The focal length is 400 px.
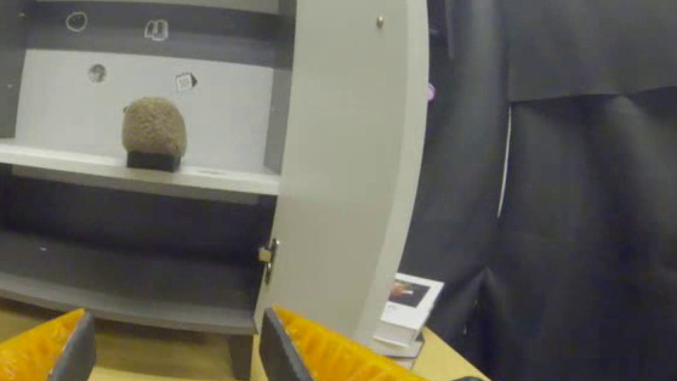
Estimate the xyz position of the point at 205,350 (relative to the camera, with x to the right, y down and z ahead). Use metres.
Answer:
(-0.186, 0.292, 0.548)

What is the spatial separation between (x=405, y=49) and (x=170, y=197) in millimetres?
581

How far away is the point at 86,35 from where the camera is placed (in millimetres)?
563

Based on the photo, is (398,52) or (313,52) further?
(313,52)

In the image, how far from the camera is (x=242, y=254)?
713 mm

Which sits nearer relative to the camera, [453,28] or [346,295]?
[346,295]

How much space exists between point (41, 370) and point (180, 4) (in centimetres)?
73.5

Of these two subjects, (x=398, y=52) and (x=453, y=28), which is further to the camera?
(x=453, y=28)

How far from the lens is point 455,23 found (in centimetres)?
111.6

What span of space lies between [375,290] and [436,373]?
492mm

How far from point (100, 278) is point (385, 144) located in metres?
0.455

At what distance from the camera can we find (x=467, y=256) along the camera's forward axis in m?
1.192

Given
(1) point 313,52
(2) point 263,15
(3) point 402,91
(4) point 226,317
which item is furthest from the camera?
(2) point 263,15

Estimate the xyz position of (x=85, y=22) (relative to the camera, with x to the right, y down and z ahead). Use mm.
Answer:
(-450, -371, 556)

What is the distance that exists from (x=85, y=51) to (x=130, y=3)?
14.2cm

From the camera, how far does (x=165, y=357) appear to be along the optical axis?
1.618ft

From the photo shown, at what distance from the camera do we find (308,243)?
1.131 feet

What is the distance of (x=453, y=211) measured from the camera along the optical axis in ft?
3.819

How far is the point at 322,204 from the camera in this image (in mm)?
327

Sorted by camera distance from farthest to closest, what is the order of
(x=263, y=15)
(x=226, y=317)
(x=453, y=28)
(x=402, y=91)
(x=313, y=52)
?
(x=453, y=28) → (x=263, y=15) → (x=226, y=317) → (x=313, y=52) → (x=402, y=91)

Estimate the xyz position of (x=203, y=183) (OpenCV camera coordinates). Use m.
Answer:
(-0.153, -0.008, 0.422)

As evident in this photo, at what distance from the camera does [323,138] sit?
1.108ft

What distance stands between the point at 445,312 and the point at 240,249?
822 mm
